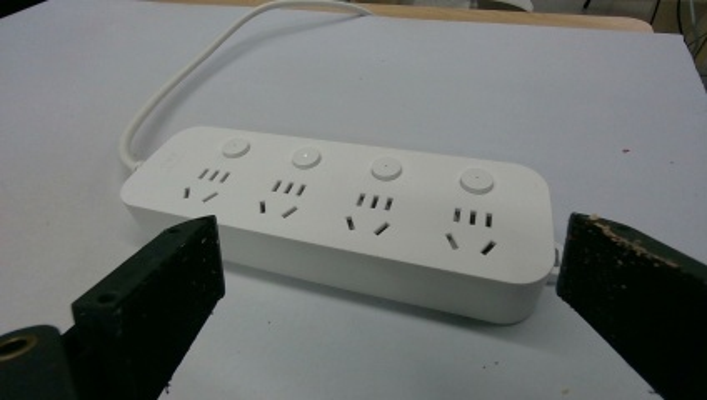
How wide does the hand have to open to take the strip @ (342,214)?
(a) 266 millimetres (b) 71 millimetres (c) 37 millimetres (d) 137 millimetres
Answer: b
In the real world, how long is the strip @ (342,214)?
(a) 352 millimetres (b) 197 millimetres
Answer: b
